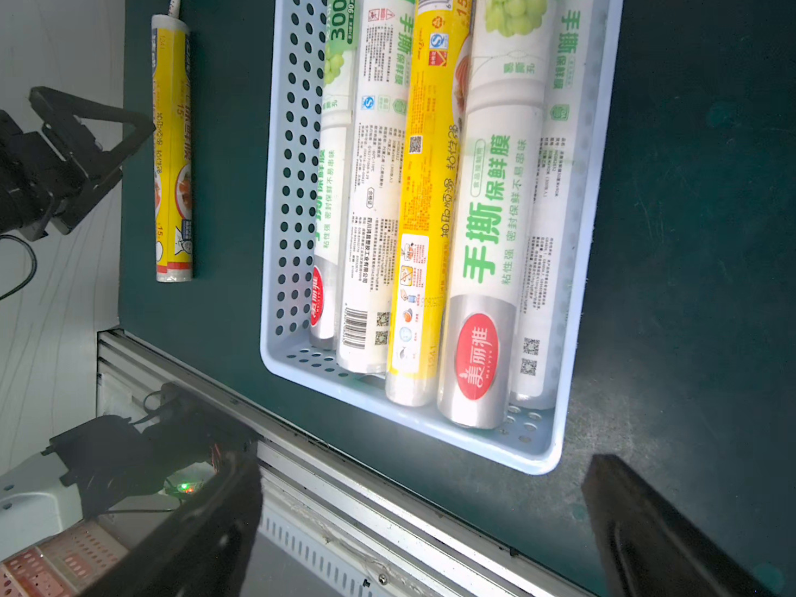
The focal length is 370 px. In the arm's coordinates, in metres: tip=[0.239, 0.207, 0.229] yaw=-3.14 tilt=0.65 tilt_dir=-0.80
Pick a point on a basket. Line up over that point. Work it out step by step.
Basket: pixel (522, 445)
Going straight down, the gripper lands at: (544, 353)
Offset right in the picture ≈ -0.008 m
Offset up in the picture ≈ -0.051 m
Picture right, in the arm's axes = (cos(yaw), sin(yaw)) = (cos(-3.14), sin(-3.14)) = (-1.000, -0.002)
Picture up, in the arm's axes = (-sin(yaw), cos(yaw)) = (0.002, -1.000)
Move = offset right × picture right + offset up × picture up = -0.008 × (-1.000, -0.002) + (-0.051) × (0.002, -1.000) = (0.008, 0.051) m
Target = tip + move = (0.239, 0.207) + (0.008, 0.051) = (0.247, 0.258) m
Distance to move = √(0.008² + 0.051²) = 0.052 m
Already lined up (within 0.02 m)? 0.052 ≥ 0.02, so no
